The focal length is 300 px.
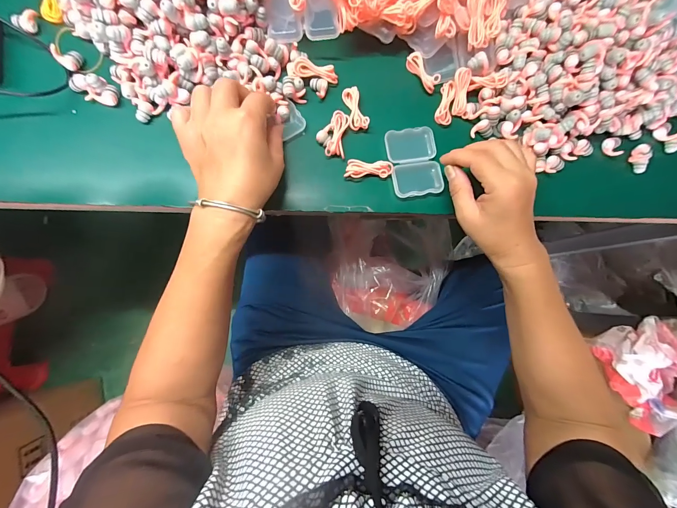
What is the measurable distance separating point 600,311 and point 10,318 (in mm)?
1571

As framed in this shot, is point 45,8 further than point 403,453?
Yes

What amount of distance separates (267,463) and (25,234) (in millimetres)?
1118

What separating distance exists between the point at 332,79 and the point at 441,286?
41.1 cm

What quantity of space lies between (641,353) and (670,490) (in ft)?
0.907

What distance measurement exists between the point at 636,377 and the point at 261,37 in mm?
870

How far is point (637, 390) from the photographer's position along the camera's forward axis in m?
0.610

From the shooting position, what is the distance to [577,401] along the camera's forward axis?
11.09 inches

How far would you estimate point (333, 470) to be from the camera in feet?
0.696

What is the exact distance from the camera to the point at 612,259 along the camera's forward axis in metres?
1.138

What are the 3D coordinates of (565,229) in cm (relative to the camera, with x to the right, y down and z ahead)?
(68.9, -7.3, 90.6)

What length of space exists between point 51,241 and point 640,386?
1.595 meters

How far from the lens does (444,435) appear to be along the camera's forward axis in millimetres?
279

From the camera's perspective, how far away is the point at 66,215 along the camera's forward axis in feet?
3.201

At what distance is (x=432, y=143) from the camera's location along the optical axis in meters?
0.337

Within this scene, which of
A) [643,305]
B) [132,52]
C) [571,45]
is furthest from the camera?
[643,305]

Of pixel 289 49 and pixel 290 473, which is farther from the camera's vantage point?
pixel 289 49

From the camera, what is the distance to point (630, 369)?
1.951 feet

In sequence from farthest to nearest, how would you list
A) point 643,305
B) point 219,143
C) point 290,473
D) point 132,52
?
1. point 643,305
2. point 132,52
3. point 219,143
4. point 290,473

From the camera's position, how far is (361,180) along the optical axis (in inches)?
12.90

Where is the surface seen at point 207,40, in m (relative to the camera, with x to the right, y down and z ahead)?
(-0.126, -0.206, 0.289)

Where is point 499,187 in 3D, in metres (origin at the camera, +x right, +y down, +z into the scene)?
(0.139, -0.057, 0.257)

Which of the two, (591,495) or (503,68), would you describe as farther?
(503,68)
